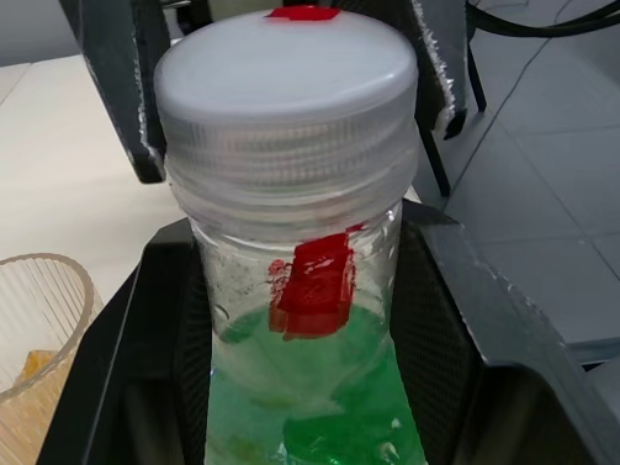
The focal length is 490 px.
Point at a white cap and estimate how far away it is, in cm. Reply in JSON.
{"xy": [286, 102], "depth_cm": 5.5}
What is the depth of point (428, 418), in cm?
6.8
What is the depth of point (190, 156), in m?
0.06
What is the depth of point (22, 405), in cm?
15.9
